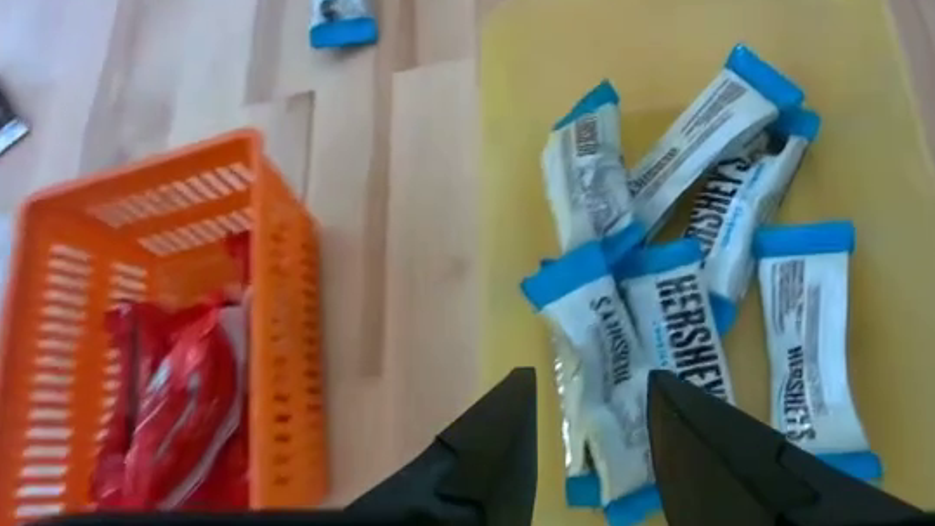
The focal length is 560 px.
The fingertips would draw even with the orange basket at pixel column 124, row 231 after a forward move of 14.8 cm.
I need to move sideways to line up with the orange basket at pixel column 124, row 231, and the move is 19.9 cm left.
